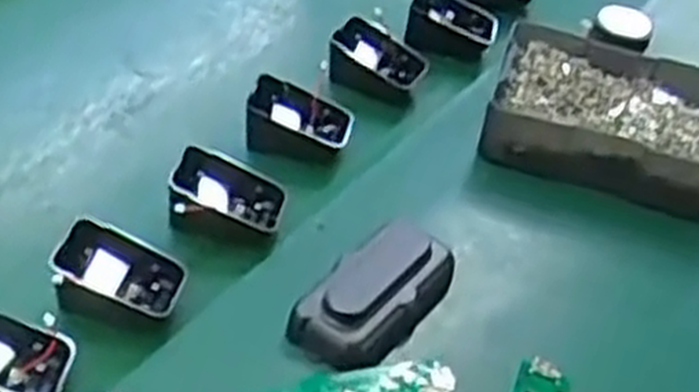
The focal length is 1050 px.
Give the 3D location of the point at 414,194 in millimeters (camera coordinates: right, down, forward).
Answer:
(42, -1, 676)

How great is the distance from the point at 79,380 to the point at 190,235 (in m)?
0.118

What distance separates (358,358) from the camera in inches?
21.79

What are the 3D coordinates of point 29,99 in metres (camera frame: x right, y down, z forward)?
(-0.224, -0.067, 0.727)

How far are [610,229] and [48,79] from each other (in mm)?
400

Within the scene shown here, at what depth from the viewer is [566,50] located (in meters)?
0.770

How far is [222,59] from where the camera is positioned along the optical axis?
0.794 metres

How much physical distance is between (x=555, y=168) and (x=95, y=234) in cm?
30.3

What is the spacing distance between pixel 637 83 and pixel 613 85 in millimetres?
21

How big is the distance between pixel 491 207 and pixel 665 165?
0.372 feet

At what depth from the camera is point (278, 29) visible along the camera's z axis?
2.692 ft

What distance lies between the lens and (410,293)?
1.908 ft

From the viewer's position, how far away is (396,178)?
0.686 metres

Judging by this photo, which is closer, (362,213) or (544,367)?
(544,367)

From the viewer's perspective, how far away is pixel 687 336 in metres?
0.668

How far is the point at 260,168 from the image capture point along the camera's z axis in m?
0.683

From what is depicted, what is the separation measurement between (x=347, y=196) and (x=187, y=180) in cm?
10.3

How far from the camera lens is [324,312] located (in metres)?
0.556

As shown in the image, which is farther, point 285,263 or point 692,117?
point 692,117

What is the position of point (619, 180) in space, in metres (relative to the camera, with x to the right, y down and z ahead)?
(0.178, -0.010, 0.696)

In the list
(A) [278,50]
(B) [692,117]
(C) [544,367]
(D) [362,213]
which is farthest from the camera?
(A) [278,50]

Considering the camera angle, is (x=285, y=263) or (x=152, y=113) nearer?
(x=285, y=263)

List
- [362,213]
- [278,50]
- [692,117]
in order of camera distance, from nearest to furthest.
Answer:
[362,213] → [692,117] → [278,50]
